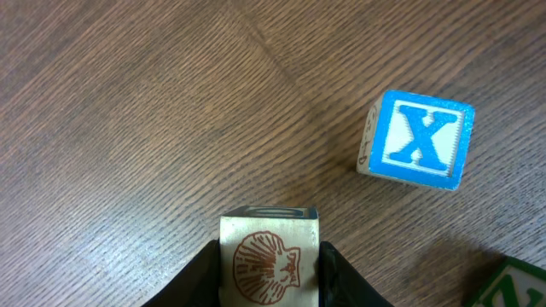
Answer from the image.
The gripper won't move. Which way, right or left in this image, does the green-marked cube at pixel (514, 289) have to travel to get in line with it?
left
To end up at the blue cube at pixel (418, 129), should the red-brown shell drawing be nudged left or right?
right
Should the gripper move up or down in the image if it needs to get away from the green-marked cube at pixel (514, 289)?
up
